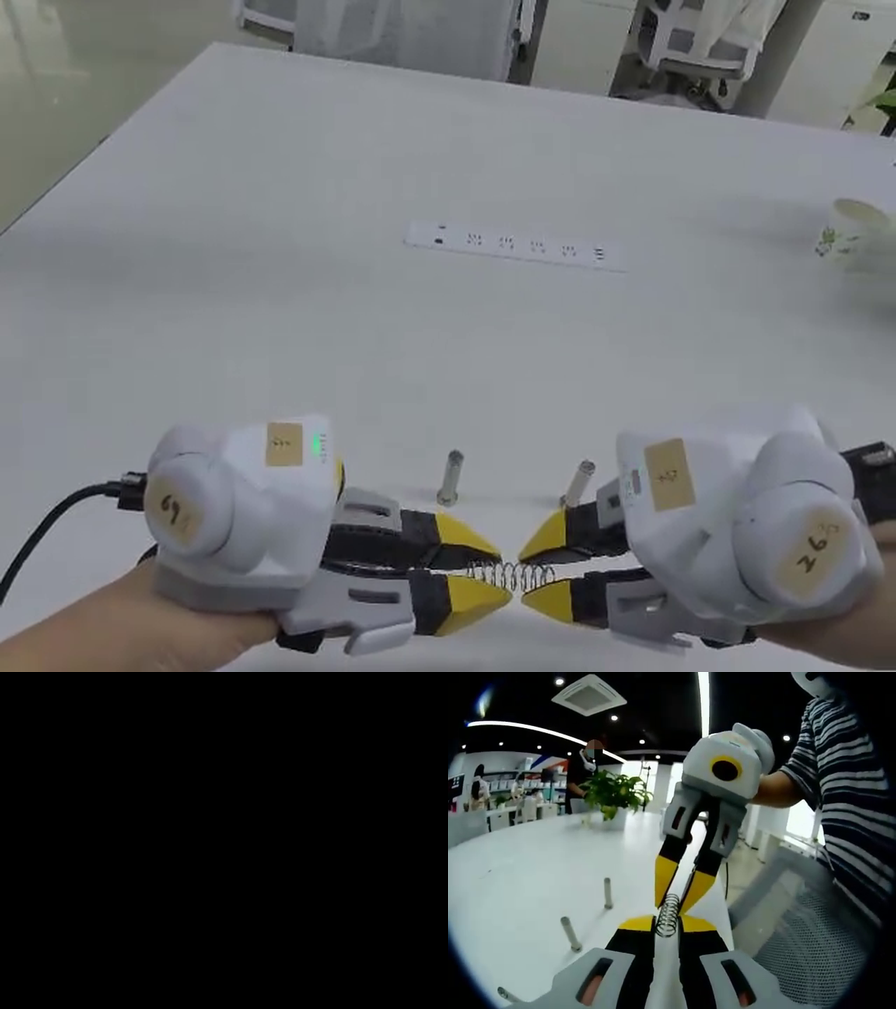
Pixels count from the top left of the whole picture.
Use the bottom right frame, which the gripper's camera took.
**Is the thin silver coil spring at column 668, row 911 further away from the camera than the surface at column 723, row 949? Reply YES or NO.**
YES

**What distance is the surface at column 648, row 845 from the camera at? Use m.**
From the lens, the surface at column 648, row 845 is about 0.603 meters away.

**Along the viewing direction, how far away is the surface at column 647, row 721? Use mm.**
Seen from the camera, the surface at column 647, row 721 lies at a depth of 2653 millimeters.

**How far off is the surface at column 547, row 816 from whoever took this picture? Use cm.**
The distance between the lens and the surface at column 547, row 816 is 213.2 centimeters.

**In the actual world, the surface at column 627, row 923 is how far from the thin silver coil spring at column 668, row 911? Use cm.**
The direct distance between the surface at column 627, row 923 and the thin silver coil spring at column 668, row 911 works out to 4.1 centimeters.

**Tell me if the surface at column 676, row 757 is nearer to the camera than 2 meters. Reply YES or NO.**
NO

